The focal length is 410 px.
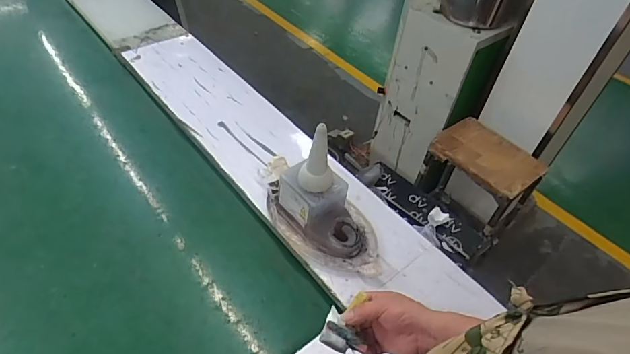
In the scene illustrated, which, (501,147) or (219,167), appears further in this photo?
(501,147)

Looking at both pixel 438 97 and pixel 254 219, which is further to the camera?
pixel 438 97

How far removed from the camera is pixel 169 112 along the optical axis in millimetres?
1215

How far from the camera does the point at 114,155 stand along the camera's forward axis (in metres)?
1.173

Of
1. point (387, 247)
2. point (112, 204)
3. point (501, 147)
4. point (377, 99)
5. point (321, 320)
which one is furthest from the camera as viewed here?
point (377, 99)

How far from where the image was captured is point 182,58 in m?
1.369

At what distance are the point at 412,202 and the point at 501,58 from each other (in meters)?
0.708

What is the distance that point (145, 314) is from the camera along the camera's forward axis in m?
0.798

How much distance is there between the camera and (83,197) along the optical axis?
1000mm

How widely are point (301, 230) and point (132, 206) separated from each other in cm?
43.6

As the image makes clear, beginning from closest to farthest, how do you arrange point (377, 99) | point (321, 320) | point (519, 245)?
point (321, 320) → point (519, 245) → point (377, 99)

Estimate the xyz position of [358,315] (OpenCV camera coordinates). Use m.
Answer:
(0.061, 0.194, 0.568)

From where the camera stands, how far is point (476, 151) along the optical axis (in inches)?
56.75

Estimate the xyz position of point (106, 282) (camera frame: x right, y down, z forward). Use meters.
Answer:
(-0.432, 0.219, 0.838)

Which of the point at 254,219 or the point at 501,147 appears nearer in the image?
the point at 254,219

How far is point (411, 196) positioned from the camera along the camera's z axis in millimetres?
1174

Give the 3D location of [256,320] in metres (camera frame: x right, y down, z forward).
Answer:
(-0.117, 0.285, 0.803)

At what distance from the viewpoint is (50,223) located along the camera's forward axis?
935mm

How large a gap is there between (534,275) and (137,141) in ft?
5.724

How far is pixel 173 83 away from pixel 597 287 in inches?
78.73

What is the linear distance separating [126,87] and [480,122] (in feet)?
4.239

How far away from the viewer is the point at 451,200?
1871 millimetres

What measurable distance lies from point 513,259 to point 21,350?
1.869 meters
